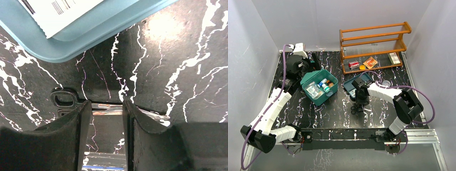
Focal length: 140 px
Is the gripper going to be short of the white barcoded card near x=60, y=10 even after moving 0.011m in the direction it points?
Yep
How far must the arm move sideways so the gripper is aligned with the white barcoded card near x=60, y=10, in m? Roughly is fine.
Should be 0.03m left.
